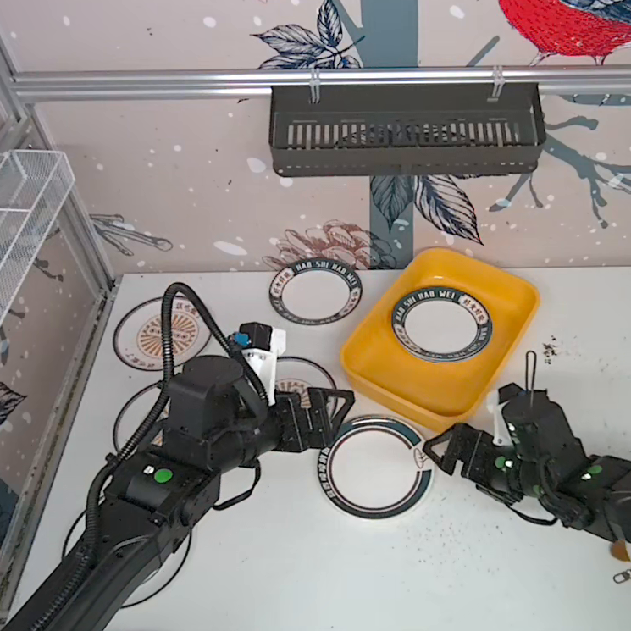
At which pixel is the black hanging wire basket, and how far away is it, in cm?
(495, 130), 95.2 cm
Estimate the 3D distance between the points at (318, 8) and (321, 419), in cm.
61.0
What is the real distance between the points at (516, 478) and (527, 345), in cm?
41.1
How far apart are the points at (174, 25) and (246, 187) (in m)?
0.294
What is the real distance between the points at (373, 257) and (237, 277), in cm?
27.9
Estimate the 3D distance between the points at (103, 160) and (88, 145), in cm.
3.4
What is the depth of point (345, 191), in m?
1.127
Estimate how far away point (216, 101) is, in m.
1.009
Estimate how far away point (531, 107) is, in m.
0.937
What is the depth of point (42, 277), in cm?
107.4
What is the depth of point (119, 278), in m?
1.247
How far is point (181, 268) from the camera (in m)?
1.247
